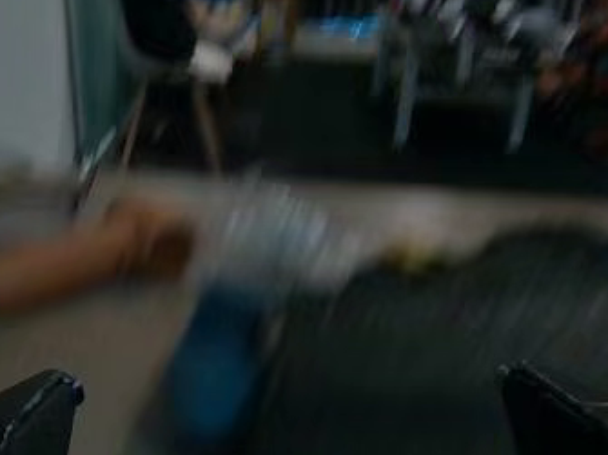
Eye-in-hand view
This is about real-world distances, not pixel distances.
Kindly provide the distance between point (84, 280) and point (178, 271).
54 millimetres

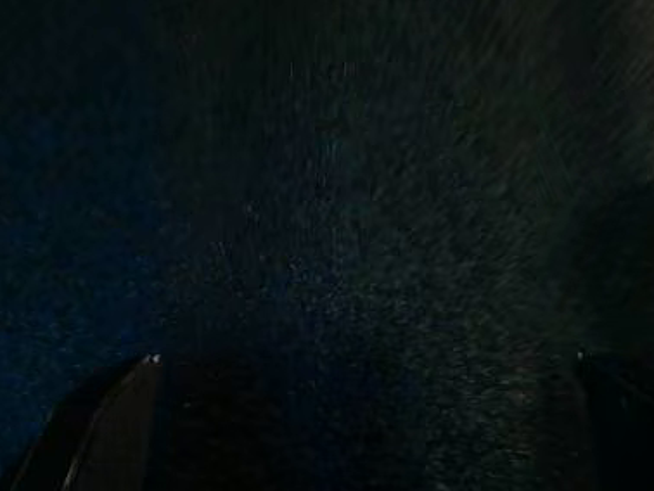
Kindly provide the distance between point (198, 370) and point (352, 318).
27 millimetres

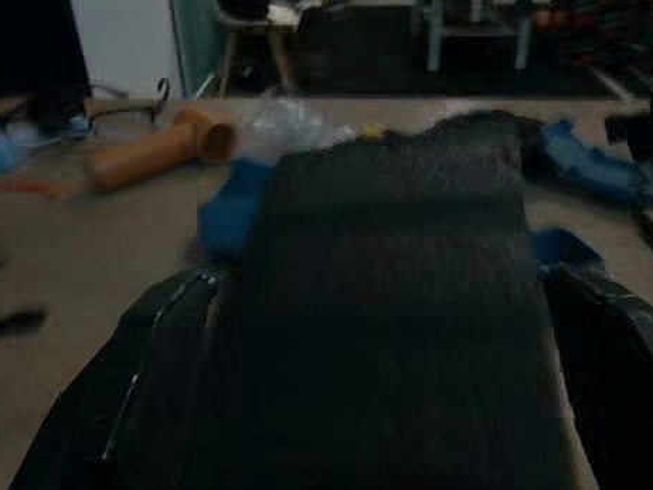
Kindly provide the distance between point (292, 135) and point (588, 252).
243 millimetres

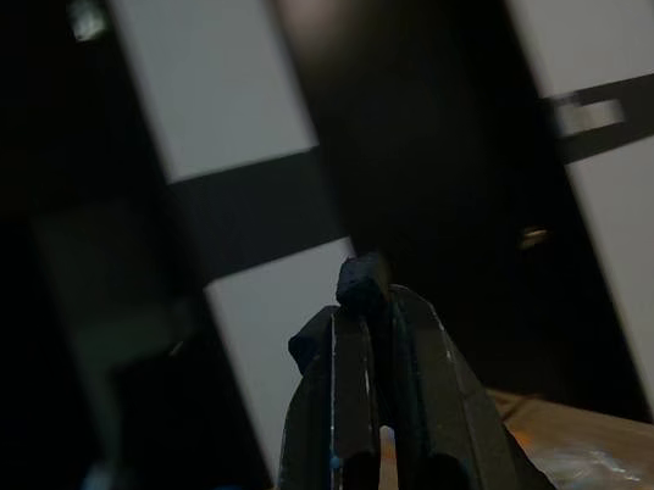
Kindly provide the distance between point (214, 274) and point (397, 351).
908 millimetres

